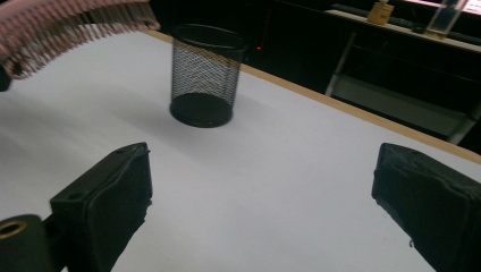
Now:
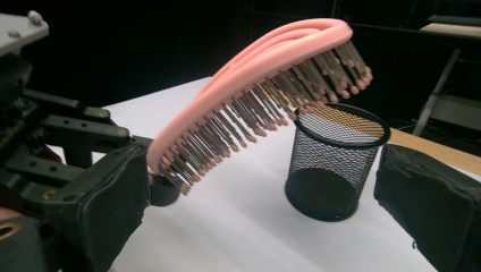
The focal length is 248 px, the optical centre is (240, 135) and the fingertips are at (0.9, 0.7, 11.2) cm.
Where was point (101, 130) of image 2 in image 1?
out of view
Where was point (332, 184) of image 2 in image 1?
[210, 102]
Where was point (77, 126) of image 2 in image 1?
out of view
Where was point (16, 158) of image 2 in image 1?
out of view
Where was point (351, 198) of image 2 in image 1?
[224, 108]
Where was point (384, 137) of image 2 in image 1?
[243, 45]
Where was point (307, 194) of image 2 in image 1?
[189, 110]
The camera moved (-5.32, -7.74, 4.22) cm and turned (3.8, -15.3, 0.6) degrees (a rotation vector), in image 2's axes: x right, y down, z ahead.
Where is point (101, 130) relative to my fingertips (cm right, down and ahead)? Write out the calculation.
Same point in image 1: out of view, so can't triangulate
Estimated depth ≈ 16.2 cm
Right of the camera = (x − centre x) × depth / focal length = (101 − 240) × 16.2 / 248 = -9.1 cm
Down from the camera = (y − centre y) × depth / focal length = (130 − 135) × 16.2 / 248 = -0.3 cm
From the fingertips = (right, down, depth) − fingertips = (-9.1, -0.3, 16.2) − (0.9, 0.7, 11.2) = (-10.0, -1.0, 5.0) cm
Between the fingers? no
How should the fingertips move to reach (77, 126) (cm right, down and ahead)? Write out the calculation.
Same point in image 1: out of view, so can't triangulate
Estimated depth ≈ 16.0 cm
Right of the camera = (x − centre x) × depth / focal length = (77 − 240) × 16.0 / 248 = -10.5 cm
Down from the camera = (y − centre y) × depth / focal length = (126 − 135) × 16.0 / 248 = -0.6 cm
From the fingertips = (right, down, depth) − fingertips = (-10.5, -0.6, 16.0) − (0.9, 0.7, 11.2) = (-11.4, -1.3, 4.8) cm
Between the fingers? no
